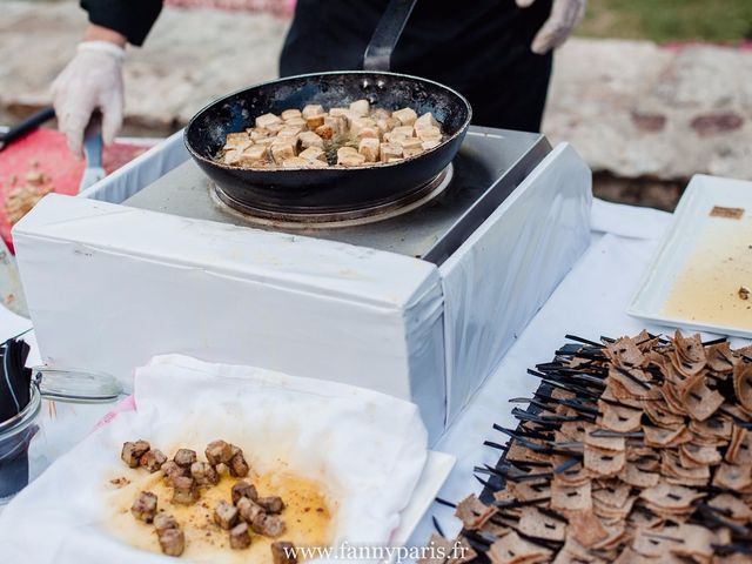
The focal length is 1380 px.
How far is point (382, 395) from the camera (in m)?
1.25
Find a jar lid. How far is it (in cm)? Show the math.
Location: (76, 385)
Edges: (34, 378), (121, 391)
Apparent size = √((121 − 34)² + (391 − 378)²) = 88 px
Physical size ≈ 8.5 cm
Distance from the camera = focal length × physical size ÷ apparent size = 1380 × 8.5 ÷ 88 = 133.3 cm
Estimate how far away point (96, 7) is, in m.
1.76
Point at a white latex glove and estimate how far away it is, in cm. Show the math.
Location: (89, 92)
Edges: (74, 154), (102, 41)
Apparent size = √((102 − 74)² + (154 − 41)²) = 116 px
Physical size ≈ 14.6 cm
Distance from the camera = focal length × physical size ÷ apparent size = 1380 × 14.6 ÷ 116 = 173.7 cm
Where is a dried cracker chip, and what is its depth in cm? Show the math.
Location: (670, 496)
Edges: (639, 494), (702, 497)
Apparent size = √((702 − 639)² + (497 − 494)²) = 63 px
Physical size ≈ 5.2 cm
Distance from the camera = focal length × physical size ÷ apparent size = 1380 × 5.2 ÷ 63 = 113.9 cm
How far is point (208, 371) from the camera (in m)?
1.32
